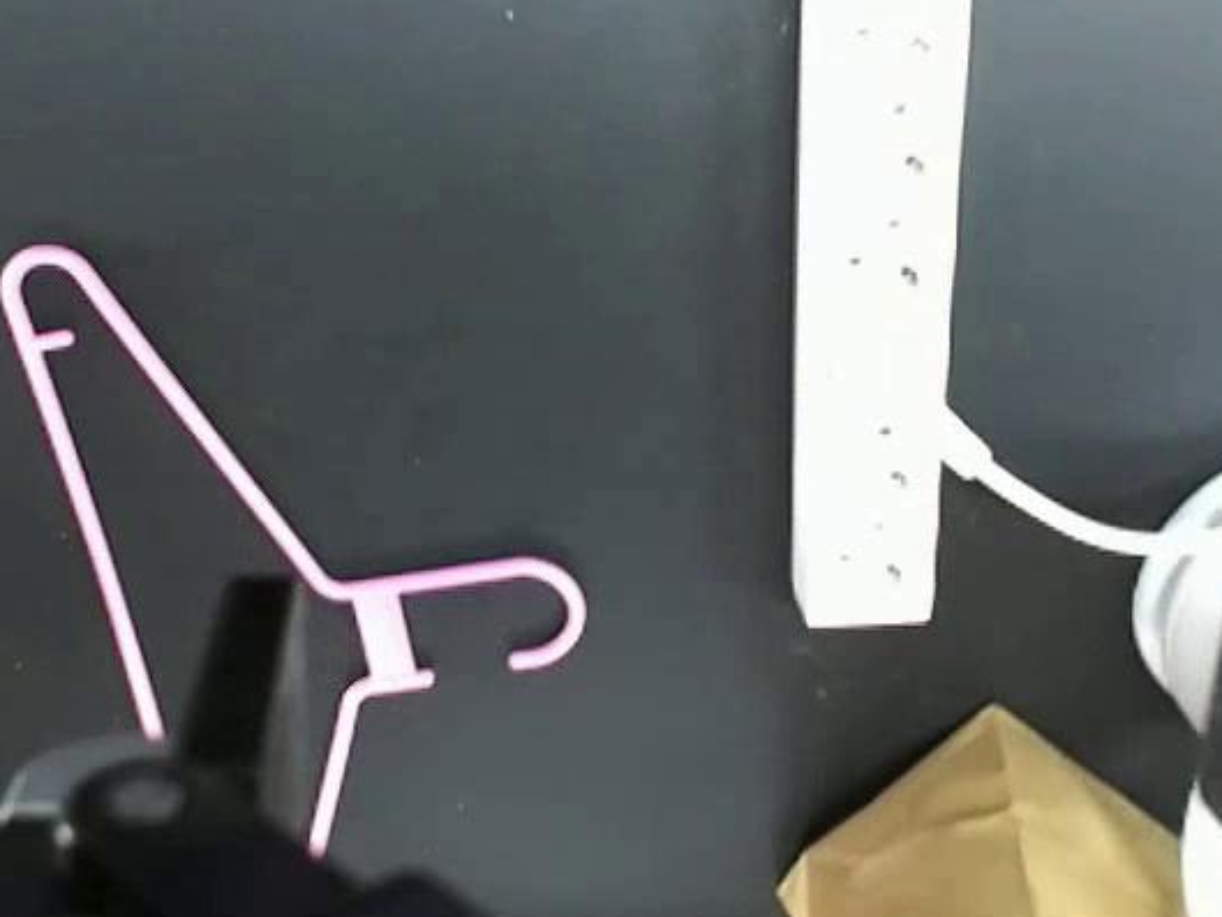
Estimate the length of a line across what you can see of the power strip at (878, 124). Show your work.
Physical size: about 5.8 cm
Edge pixels: (799, 120), (965, 130)
Size in pixels = sqrt((965 - 799)^2 + (130 - 120)^2) = 166 px
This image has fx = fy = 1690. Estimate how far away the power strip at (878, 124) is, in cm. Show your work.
Depth = focal length * physical size / size in pixels = 1690 * 5.8 / 166 = 59.0 cm
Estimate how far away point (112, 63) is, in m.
0.619
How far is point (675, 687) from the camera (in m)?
0.738
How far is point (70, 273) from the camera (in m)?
0.656
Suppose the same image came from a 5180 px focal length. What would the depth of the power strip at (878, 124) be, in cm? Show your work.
Depth = focal length * physical size / size in pixels = 5180 * 5.8 / 166 = 181.0 cm
